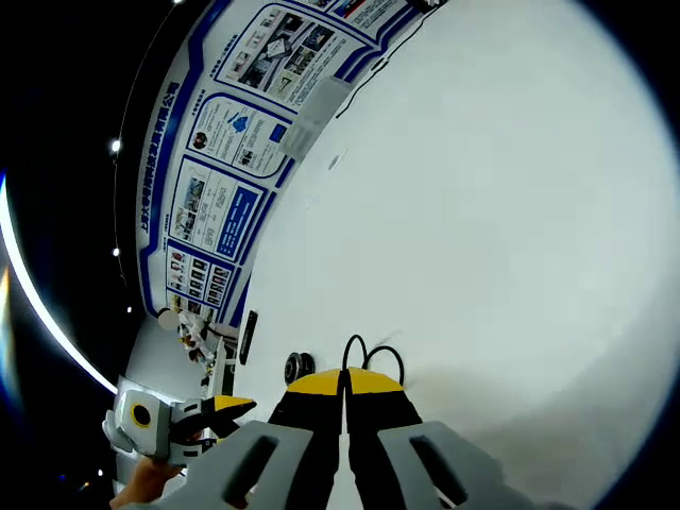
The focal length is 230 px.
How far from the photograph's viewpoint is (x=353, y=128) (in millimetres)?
464

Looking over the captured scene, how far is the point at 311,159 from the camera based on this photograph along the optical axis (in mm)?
763

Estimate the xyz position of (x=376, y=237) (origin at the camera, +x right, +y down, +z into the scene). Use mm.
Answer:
(31, -25, 213)

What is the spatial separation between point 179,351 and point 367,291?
4439 mm

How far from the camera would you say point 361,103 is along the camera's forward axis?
0.508 meters

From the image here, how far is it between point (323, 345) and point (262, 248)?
2.682ft

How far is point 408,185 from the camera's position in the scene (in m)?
0.196

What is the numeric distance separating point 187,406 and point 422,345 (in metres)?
0.259

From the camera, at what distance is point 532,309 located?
0.244 feet

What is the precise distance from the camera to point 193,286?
2782 mm

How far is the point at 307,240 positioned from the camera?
407mm

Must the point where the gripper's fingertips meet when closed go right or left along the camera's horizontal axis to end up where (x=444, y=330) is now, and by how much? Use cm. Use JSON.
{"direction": "right", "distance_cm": 5.3}

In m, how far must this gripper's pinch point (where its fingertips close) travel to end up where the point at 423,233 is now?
0.106

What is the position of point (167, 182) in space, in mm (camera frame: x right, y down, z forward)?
(-1947, -898, 1795)

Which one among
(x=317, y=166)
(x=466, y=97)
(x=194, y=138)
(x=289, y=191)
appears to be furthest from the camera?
(x=194, y=138)

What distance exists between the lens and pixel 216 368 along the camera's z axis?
159.6cm

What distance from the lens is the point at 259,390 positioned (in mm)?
360

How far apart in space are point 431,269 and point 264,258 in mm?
763

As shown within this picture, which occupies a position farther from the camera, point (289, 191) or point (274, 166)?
point (274, 166)

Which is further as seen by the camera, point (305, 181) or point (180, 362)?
point (180, 362)

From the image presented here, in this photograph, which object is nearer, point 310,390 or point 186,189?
point 310,390

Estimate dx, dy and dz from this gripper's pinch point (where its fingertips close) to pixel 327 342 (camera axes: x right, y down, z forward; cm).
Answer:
(-2.1, 1.8, 9.4)

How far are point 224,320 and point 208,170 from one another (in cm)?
249.2

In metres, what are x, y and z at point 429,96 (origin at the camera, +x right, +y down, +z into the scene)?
(0.110, -0.216, 0.216)

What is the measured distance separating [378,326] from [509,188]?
0.434 feet

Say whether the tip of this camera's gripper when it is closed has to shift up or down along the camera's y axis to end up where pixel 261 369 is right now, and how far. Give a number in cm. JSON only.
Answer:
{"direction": "down", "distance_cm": 14.3}

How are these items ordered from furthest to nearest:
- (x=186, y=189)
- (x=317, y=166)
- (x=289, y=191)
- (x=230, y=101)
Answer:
(x=186, y=189), (x=230, y=101), (x=289, y=191), (x=317, y=166)
